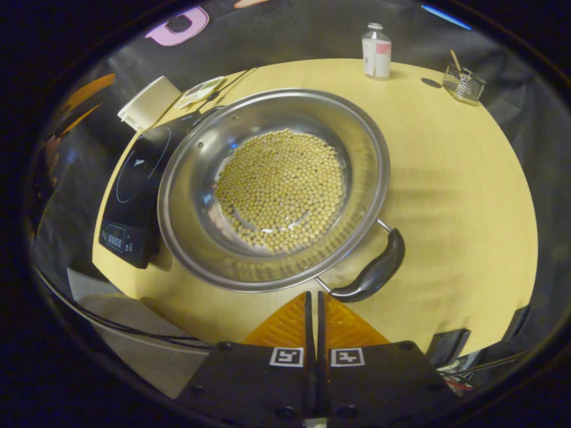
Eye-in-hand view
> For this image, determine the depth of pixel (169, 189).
roughly 8.4in
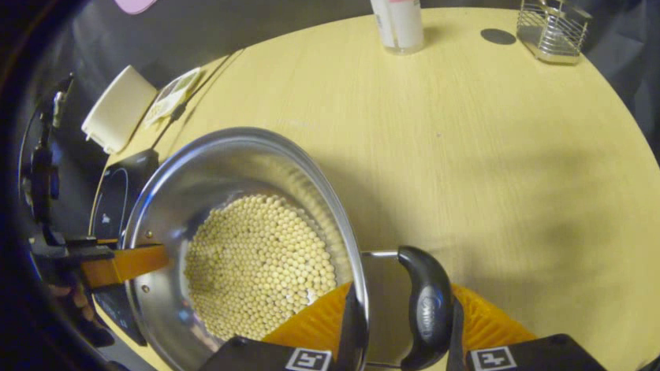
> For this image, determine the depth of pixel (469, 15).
roughly 12.0in
